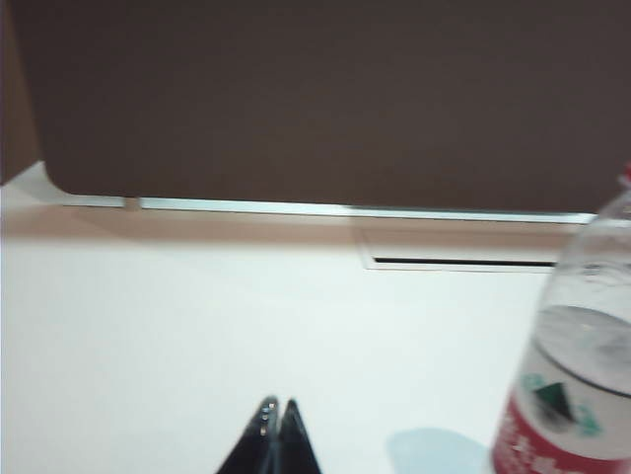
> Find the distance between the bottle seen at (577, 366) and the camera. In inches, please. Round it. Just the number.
8
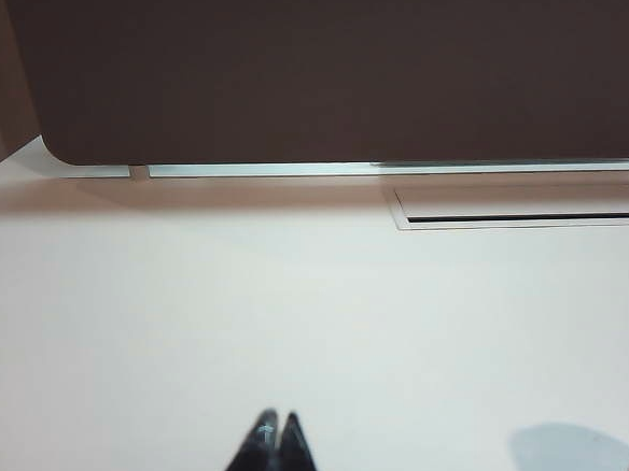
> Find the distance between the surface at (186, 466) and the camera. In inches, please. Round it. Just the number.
10
